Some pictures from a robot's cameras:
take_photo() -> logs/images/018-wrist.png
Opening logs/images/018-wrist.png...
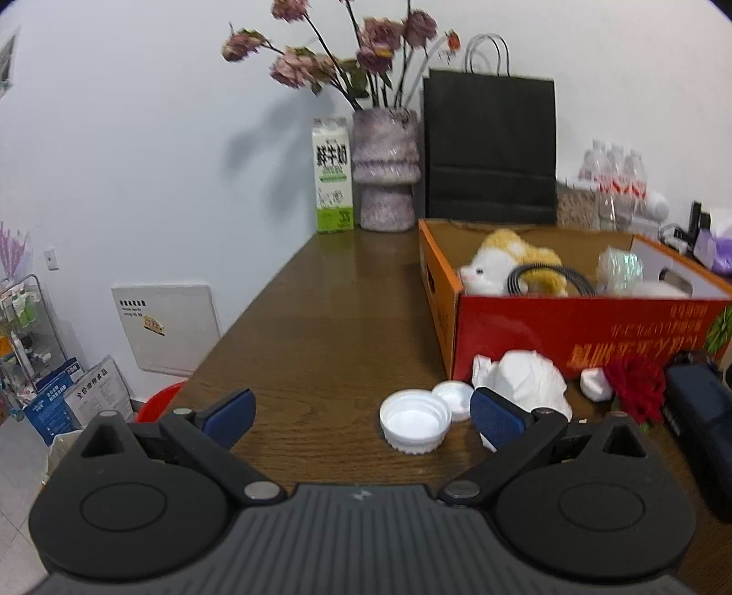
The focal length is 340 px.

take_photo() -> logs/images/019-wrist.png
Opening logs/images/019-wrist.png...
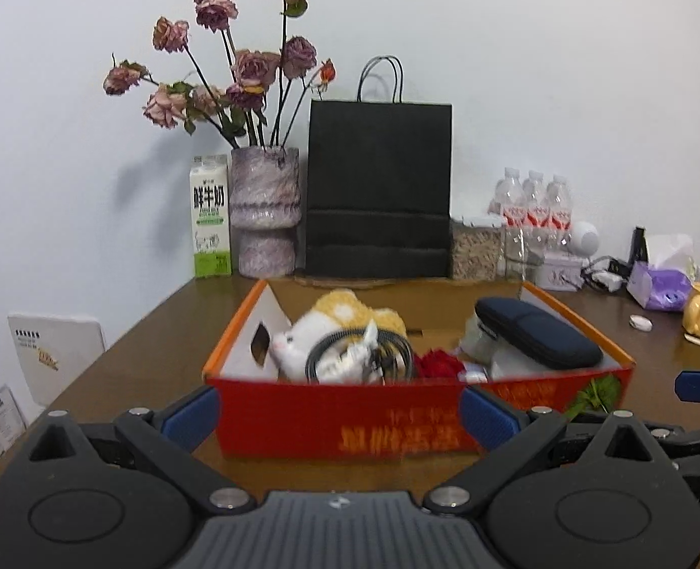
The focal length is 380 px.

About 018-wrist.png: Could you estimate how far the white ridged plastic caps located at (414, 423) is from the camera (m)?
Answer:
The camera is 0.183m from the white ridged plastic caps located at (414, 423).
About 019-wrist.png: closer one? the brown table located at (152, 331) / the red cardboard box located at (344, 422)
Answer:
It looks like the red cardboard box is nearer.
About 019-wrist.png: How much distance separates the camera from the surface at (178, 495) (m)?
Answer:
It's 0.054m away.
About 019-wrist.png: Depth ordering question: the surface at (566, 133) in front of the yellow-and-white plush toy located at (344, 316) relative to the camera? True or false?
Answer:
False
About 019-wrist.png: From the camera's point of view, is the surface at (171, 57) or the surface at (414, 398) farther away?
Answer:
It would be the surface at (171, 57).
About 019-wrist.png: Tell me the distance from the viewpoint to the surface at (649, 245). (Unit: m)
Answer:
It's 0.577m away.
